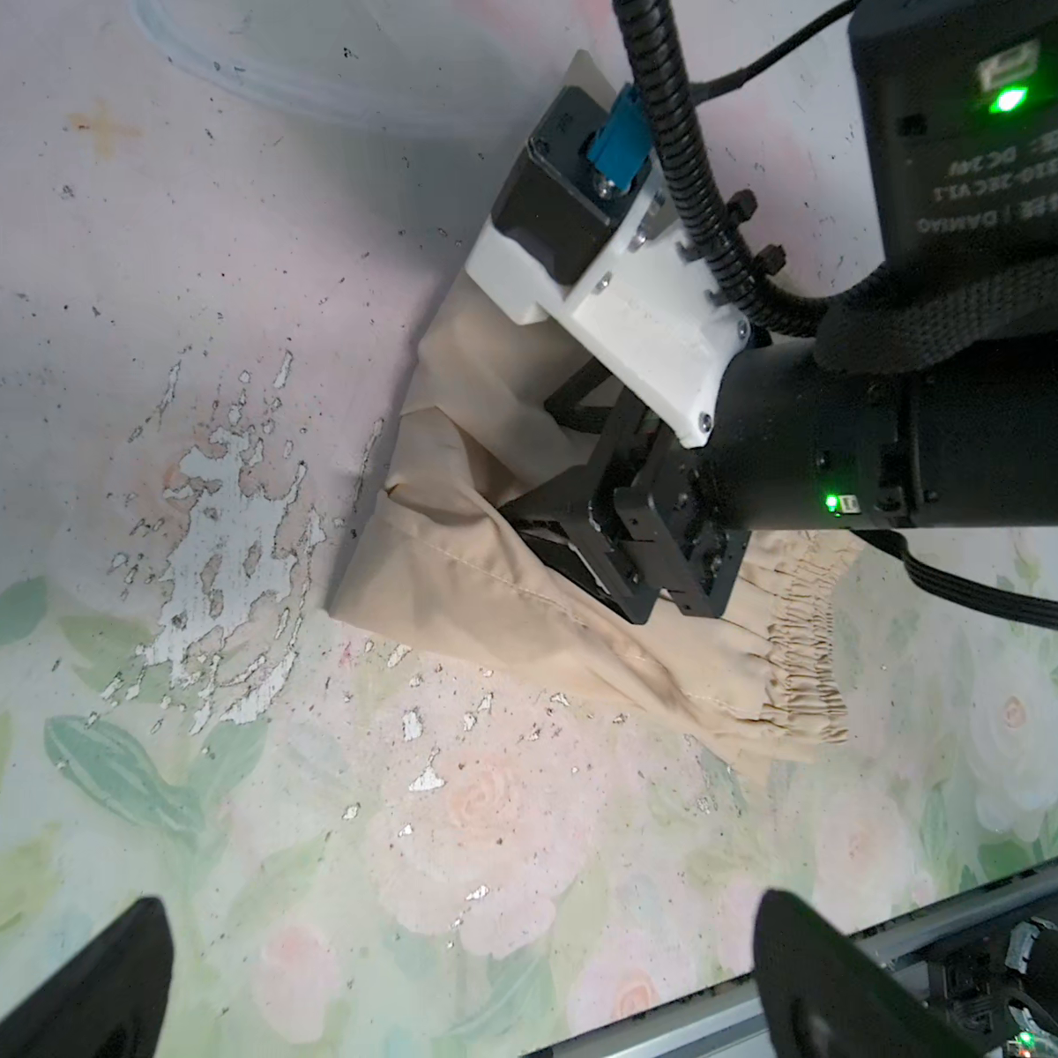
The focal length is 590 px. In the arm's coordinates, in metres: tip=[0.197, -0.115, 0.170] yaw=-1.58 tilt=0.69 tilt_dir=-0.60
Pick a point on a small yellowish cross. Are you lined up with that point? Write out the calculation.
Small yellowish cross: at (97, 122)
Where the gripper would land, going straight down: (284, 748)
Gap right in the image ≈ -0.076 m
Gap up in the image ≈ 0.226 m
Image right, in the arm's axes = (cos(yaw), sin(yaw)) = (cos(-1.58), sin(-1.58)) = (-0.009, -1.000)
Image up, in the arm's axes = (-sin(yaw), cos(yaw)) = (1.000, -0.009)
Move = gap right · image right + gap up · image up = -0.076 · (-0.009, -1.000) + 0.226 · (1.000, -0.009) = (0.227, 0.074) m
Target = tip + move = (0.197, -0.115) + (0.227, 0.074) = (0.424, -0.041) m
Distance to move = √(0.227² + 0.074²) = 0.239 m
Lined up (within 0.02 m)? 0.239 ≥ 0.02, so no
